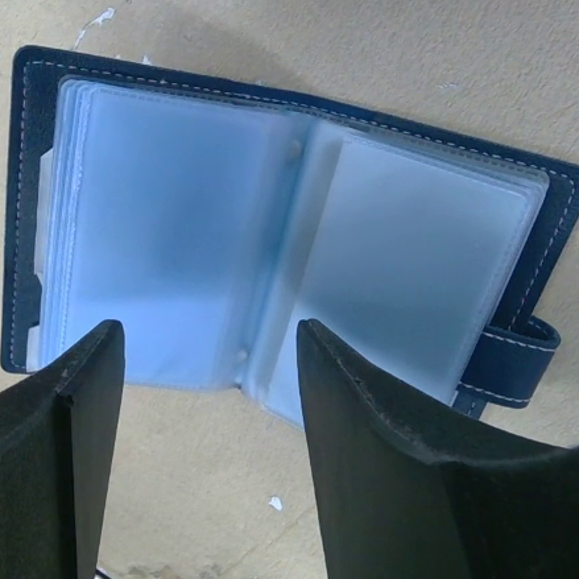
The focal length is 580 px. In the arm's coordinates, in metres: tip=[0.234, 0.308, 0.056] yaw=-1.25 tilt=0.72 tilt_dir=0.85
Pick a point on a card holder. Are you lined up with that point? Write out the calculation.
Card holder: at (46, 67)
Going straight down, the gripper lands at: (252, 293)
Gap right in the image ≈ -0.045 m
Gap up in the image ≈ 0.065 m
Image right, in the arm's axes = (cos(yaw), sin(yaw)) = (cos(-1.25), sin(-1.25)) = (0.315, -0.949)
Image up, in the arm's axes = (-sin(yaw), cos(yaw)) = (0.949, 0.315)
Move = gap right × image right + gap up × image up = -0.045 × (0.315, -0.949) + 0.065 × (0.949, 0.315) = (0.048, 0.063) m
Target = tip + move = (0.234, 0.308) + (0.048, 0.063) = (0.282, 0.371) m
Distance to move = √(0.048² + 0.063²) = 0.079 m
Lined up (within 0.02 m)? 0.079 ≥ 0.02, so no
